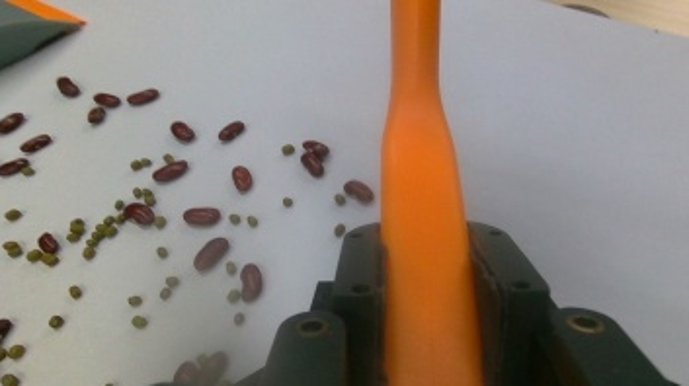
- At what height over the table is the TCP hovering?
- To bring its tips level with the table, the hand must descend 58 millimetres.
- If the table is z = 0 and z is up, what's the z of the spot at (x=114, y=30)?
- Relative to the table, the height of the spot at (x=114, y=30) is 0 millimetres.
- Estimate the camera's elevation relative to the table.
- The camera is 158 millimetres above the table.
